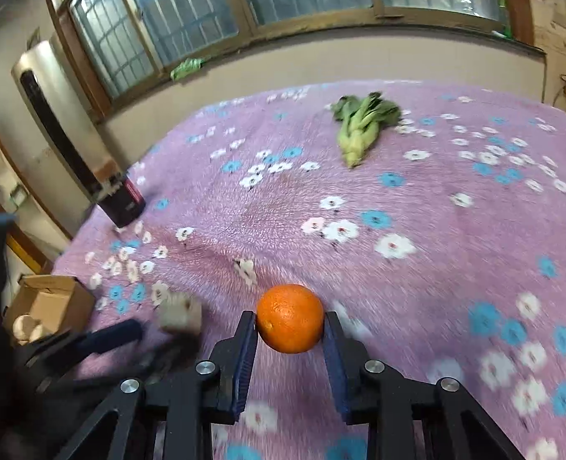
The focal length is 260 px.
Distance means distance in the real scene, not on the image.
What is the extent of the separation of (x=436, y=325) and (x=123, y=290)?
26.9 centimetres

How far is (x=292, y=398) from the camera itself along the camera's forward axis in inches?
4.65

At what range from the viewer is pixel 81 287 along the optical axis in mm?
205

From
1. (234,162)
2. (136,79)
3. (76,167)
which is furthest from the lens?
(136,79)

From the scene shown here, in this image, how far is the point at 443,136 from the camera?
0.249 meters

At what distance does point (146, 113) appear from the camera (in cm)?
138.5

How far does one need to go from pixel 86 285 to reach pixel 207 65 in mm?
1242

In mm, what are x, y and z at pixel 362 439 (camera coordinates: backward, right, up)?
(-92, 40, -103)

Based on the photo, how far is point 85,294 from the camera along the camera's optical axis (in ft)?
0.686

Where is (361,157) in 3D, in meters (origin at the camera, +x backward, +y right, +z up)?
(-0.246, 0.079, 0.075)

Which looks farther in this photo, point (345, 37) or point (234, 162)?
point (345, 37)

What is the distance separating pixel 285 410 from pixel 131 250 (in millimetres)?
225

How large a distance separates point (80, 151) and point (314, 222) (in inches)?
73.89

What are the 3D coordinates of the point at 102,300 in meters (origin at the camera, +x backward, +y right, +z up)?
(-0.221, -0.196, -0.071)

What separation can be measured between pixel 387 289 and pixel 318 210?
93mm

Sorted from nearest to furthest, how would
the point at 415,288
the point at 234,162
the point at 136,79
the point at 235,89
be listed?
1. the point at 415,288
2. the point at 234,162
3. the point at 235,89
4. the point at 136,79

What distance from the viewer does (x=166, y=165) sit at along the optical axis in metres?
0.399

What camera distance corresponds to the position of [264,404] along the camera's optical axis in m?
0.119

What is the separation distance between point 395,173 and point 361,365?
0.640 feet

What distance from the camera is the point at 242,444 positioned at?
0.104 metres

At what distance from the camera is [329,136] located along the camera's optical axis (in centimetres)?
30.6

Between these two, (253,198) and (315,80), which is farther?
(315,80)

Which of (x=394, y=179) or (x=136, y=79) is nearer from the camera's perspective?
(x=394, y=179)
